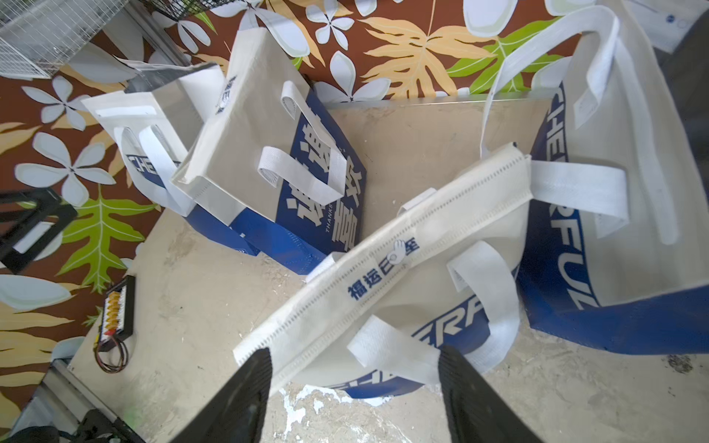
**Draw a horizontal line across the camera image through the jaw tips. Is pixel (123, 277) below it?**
No.

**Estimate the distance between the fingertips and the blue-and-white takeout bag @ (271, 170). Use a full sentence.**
Measured from the fingertips, the blue-and-white takeout bag @ (271, 170) is 19.7 centimeters away.

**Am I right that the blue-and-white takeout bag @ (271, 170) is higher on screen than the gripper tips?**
Yes.

